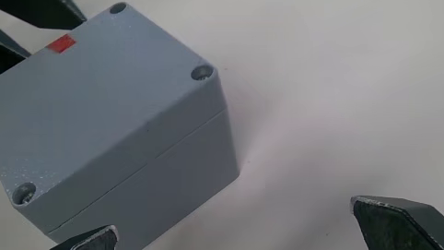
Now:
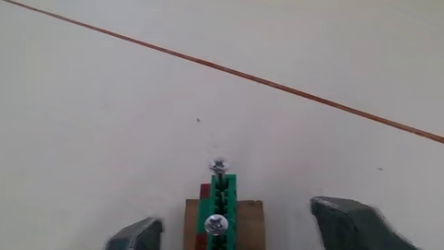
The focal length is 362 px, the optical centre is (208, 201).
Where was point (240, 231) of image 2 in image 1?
moved
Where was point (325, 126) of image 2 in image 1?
out of view
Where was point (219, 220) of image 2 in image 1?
moved
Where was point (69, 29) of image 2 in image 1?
out of view
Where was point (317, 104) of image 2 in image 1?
out of view
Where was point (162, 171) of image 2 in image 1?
out of view
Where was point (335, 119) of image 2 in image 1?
out of view
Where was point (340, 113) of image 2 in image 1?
out of view
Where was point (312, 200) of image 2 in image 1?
on the gripper
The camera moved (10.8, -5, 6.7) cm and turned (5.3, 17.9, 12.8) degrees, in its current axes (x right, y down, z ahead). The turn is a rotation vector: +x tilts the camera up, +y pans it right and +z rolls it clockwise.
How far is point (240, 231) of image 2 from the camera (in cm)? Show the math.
Match in image 1: it moved, so can't triangulate
Depth ≈ 10.7 cm
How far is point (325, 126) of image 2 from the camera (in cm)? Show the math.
Match in image 1: out of view, so can't triangulate
Depth ≈ 14.3 cm
